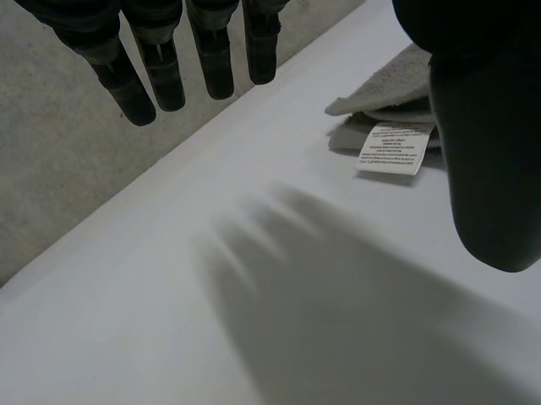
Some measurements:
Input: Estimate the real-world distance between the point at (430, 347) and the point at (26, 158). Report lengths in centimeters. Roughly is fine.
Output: 63cm
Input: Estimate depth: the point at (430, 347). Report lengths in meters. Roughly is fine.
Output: 0.12m
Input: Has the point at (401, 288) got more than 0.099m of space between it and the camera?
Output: yes
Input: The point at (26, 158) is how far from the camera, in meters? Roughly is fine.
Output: 0.53m
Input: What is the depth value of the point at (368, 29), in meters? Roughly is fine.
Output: 0.52m
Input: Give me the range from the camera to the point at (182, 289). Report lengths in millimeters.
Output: 235mm
